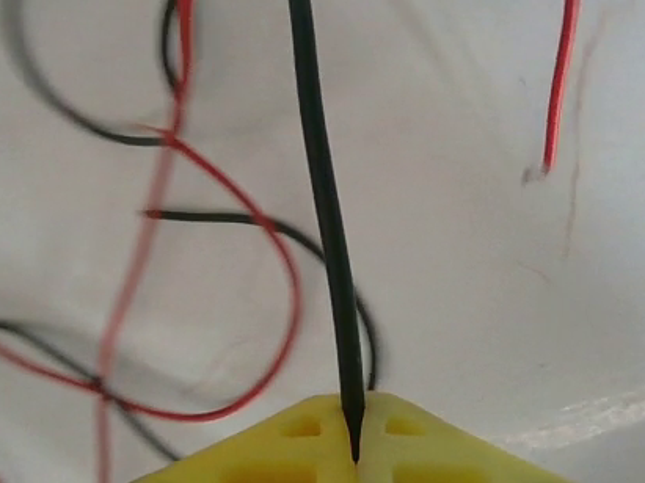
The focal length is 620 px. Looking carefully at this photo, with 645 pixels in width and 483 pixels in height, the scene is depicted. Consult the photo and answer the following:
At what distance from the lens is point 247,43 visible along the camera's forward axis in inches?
8.35

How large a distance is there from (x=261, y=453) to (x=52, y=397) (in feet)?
0.78

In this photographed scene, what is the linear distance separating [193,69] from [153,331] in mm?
105

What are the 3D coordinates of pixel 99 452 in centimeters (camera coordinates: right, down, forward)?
(-9.7, 9.2, 27.6)

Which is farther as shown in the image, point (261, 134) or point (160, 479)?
point (261, 134)

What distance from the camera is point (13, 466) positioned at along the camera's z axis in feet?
0.97

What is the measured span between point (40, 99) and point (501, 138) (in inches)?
7.10

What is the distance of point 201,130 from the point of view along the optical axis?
22.5 centimetres

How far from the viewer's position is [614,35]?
173 millimetres

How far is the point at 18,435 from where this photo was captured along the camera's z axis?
292 millimetres

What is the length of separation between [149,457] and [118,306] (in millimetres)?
66

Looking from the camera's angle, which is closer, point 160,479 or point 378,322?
point 160,479

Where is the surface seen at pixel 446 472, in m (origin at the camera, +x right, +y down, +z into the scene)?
(0.014, 0.027, 0.072)

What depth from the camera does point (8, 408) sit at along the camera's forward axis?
29.0 cm

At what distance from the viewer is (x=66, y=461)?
11.20 inches

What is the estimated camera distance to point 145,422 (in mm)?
264
